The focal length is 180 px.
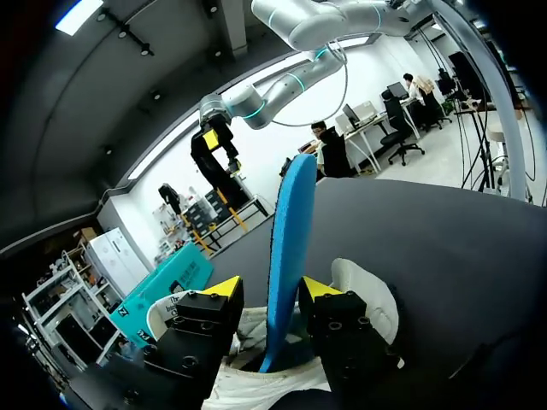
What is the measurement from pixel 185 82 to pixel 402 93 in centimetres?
465.3

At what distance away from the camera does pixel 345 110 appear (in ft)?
8.749

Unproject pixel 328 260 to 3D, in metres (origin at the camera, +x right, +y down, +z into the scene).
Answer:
(0.109, 0.097, 0.327)

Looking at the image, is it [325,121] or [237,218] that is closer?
[237,218]

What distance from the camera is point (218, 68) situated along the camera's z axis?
2.435 metres

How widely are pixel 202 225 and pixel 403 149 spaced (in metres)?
3.544

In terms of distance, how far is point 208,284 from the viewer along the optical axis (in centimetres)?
59.4

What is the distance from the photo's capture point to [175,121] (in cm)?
260.4

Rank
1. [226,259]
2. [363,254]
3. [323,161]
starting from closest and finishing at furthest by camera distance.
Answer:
1. [363,254]
2. [226,259]
3. [323,161]

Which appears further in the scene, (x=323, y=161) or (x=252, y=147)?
(x=252, y=147)

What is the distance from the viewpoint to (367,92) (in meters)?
2.873

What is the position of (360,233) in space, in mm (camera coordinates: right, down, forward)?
(177, 48, 331)

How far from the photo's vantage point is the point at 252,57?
7.989 feet

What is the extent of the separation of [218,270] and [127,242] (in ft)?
10.327

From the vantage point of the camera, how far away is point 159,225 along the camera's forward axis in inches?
128.76

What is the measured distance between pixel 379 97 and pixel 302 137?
7.069 ft

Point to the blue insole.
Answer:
(290, 231)

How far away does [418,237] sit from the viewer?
20.9cm
